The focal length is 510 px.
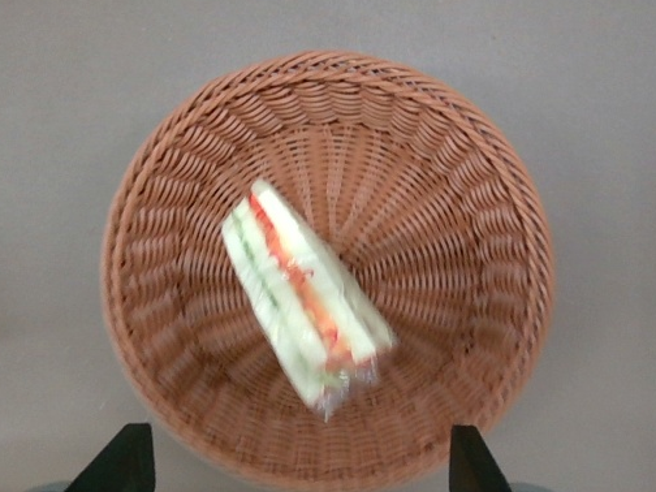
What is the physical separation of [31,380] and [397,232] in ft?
1.017

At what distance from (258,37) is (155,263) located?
0.173m

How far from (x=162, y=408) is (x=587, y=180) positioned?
0.342 meters

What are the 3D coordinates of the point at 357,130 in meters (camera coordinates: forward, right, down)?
(0.352, 0.020, -0.079)

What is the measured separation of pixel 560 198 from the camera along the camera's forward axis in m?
0.366

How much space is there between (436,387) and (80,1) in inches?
14.54

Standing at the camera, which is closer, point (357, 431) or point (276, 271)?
point (276, 271)

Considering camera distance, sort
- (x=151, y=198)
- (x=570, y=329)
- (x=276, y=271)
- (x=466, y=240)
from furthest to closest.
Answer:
(x=570, y=329), (x=466, y=240), (x=151, y=198), (x=276, y=271)

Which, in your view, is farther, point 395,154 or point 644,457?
point 644,457

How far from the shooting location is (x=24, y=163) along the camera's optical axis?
376 mm

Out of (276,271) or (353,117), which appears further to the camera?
(353,117)

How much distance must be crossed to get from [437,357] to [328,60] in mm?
219

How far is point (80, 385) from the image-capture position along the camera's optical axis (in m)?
0.400

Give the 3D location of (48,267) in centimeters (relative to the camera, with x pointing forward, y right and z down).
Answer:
(38.7, -21.1, 1.7)

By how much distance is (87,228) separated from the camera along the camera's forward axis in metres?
0.381

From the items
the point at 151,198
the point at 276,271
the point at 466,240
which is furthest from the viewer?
the point at 466,240

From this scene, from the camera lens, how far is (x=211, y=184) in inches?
14.20

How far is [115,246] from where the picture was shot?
0.324 metres

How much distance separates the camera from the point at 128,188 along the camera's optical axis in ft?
1.046

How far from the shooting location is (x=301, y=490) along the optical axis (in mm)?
344

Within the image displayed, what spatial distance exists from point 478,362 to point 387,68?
206 millimetres

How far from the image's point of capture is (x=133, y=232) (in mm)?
330

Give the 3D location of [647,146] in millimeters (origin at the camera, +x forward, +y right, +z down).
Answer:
(359, 231, -72)
